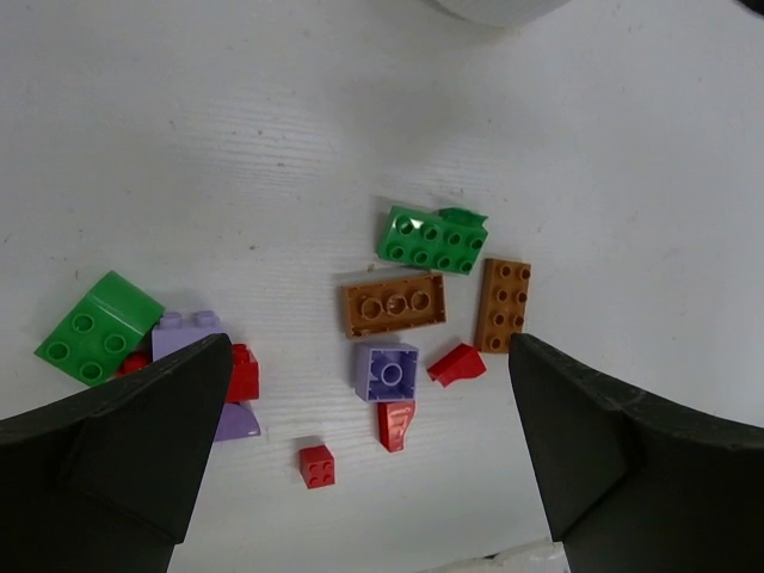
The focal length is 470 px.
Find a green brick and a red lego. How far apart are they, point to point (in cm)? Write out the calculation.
Green brick: at (115, 315), depth ≈ 21.6 cm
Red lego: at (462, 363), depth ≈ 29.8 cm
Difference across the image ≈ 17.8 cm
Depth difference = 29.8 − 21.6 = 8.2 cm
Total distance = √(difference across the image² + depth difference²) = √(17.8² + 8.2²) = 19.6 cm
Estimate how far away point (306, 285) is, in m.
0.270
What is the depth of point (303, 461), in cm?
26.9
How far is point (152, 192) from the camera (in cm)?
23.5
